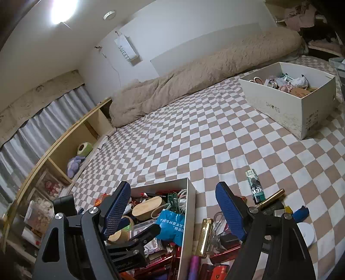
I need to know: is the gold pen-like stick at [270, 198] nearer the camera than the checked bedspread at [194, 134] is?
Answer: Yes.
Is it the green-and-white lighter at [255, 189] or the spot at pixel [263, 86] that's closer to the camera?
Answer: That would be the green-and-white lighter at [255, 189].
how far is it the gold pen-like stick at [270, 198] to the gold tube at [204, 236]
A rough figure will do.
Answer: 138mm
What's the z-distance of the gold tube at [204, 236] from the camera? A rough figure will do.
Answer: About 197mm.
